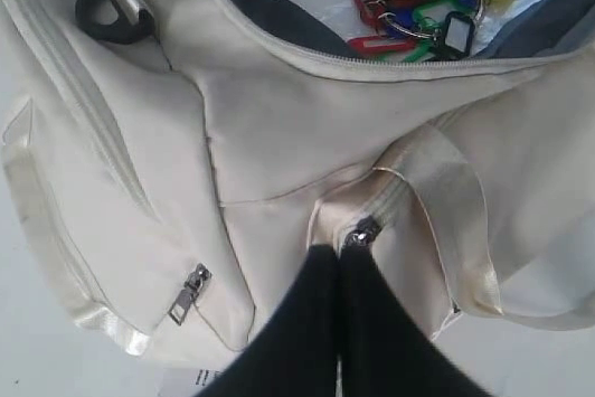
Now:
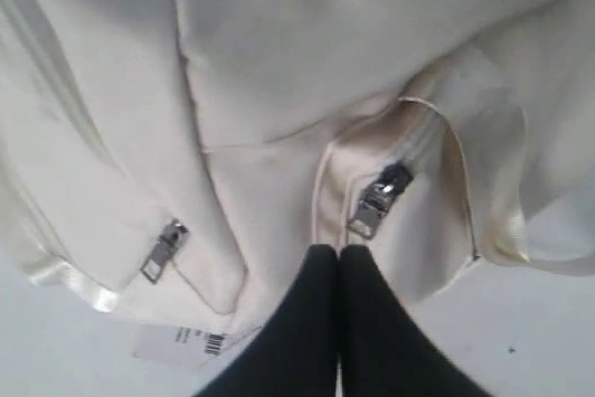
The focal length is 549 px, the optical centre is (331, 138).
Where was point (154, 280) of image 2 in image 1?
[180, 321]
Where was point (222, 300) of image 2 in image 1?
[235, 337]
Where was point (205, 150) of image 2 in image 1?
[222, 204]
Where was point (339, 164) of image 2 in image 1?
[326, 218]
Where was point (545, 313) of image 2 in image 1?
[524, 365]
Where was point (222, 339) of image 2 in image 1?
hidden
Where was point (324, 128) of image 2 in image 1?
[313, 189]
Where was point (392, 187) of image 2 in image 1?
[364, 235]
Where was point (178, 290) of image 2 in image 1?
[199, 330]
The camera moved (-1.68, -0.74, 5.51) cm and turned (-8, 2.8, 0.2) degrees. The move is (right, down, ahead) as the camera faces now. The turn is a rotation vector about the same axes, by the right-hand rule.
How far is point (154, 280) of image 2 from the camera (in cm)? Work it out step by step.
In image 1: (180, 321)
Lens distortion: small
Without the rotation = (180, 321) rotated by (8, -2.8, -0.2) degrees = (157, 242)
Shift in y = 242 - 280 = -38 px
Pixels from centre = 242 - 138 = 104 px
Depth = (focal length * move down - pixels from centre * move ahead) / shift = (549 * (-0.74) - 104 * 5.51) / (-38) = (-406.26 - 573.04) / (-38) = -979.3 / (-38) = 25.8 cm
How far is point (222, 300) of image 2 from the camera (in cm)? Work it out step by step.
In image 1: (235, 337)
Lens distortion: small
Without the rotation = (235, 337) rotated by (8, -2.8, -0.2) degrees = (212, 256)
Shift in y = 256 - 300 = -44 px
Pixels from centre = 256 - 138 = 118 px
Depth = (focal length * move down - pixels from centre * move ahead) / shift = (549 * (-0.74) - 118 * 5.51) / (-44) = (-406.26 - 650.18) / (-44) = -1056.44 / (-44) = 24.0 cm
